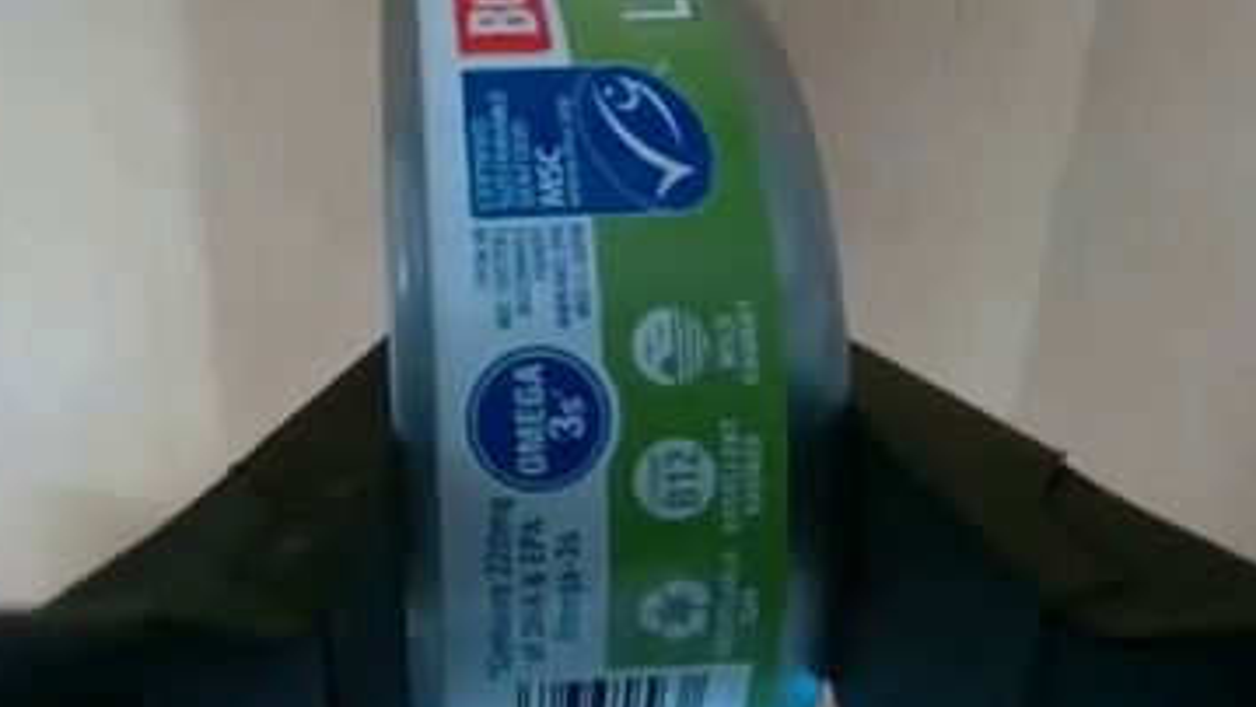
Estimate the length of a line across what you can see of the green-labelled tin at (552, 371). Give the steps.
Actual span: about 3.4 cm
Endpoints: (391, 379), (846, 357)
Apparent span = sqrt((846 - 391)^2 + (379 - 357)^2) = 456 px
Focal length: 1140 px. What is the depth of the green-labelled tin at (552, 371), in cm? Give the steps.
Depth = focal length * actual span / apparent span = 1140 * 3.4 / 456 = 8.5 cm
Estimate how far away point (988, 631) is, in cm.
6.5
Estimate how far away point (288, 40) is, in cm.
18.9
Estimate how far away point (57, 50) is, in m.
0.20
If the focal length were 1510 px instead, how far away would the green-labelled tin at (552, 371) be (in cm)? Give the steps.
Depth = focal length * actual span / apparent span = 1510 * 3.4 / 456 = 11.3 cm
